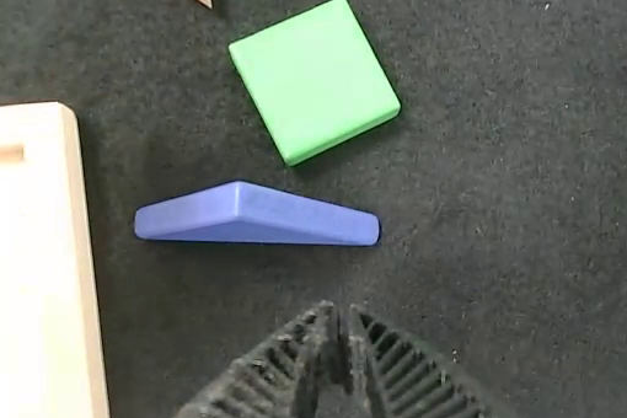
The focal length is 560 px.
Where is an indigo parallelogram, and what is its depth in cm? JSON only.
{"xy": [256, 214], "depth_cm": 13.0}
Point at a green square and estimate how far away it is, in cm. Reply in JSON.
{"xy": [314, 78], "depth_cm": 15.6}
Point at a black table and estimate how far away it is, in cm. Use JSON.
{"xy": [589, 205], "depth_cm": 17.0}
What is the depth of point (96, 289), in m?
0.16
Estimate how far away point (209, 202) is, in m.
0.13
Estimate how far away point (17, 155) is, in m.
0.16
